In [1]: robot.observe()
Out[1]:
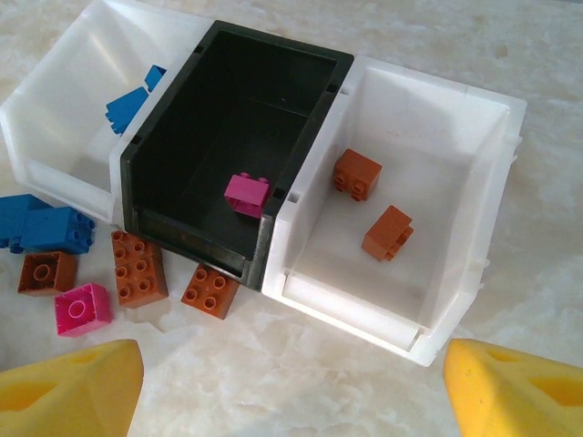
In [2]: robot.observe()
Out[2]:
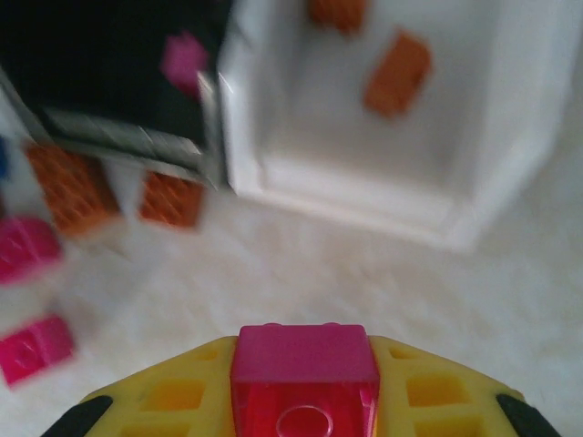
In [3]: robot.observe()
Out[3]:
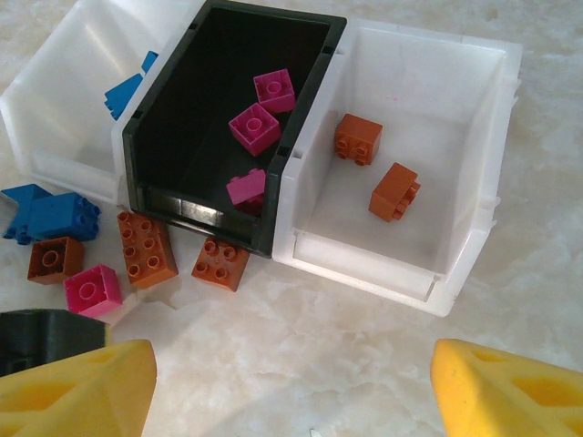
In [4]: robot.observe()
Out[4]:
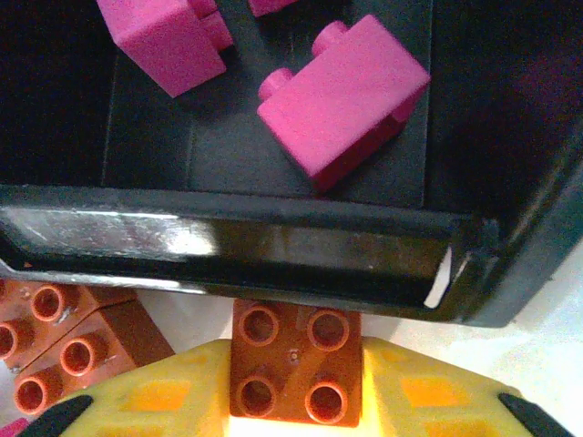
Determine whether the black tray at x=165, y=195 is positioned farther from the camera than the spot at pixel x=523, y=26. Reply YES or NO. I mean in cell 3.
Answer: NO.
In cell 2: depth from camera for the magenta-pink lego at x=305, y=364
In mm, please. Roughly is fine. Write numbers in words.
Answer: Seventy-five millimetres.
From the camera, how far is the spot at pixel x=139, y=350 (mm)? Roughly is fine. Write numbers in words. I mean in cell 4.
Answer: Ninety-seven millimetres.
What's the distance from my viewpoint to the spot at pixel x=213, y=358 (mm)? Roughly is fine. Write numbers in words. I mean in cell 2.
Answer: Seventy-nine millimetres.
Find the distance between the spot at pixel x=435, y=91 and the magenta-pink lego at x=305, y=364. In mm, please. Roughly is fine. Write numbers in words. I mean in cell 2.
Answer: One hundred eighty millimetres.
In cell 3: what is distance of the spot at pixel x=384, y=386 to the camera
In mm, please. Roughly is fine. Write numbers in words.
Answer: Two hundred thirty-eight millimetres.
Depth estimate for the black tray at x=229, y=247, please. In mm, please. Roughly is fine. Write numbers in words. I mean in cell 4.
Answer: Seventy millimetres.
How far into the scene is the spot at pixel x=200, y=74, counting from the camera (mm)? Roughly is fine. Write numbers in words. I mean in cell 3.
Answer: Three hundred one millimetres.
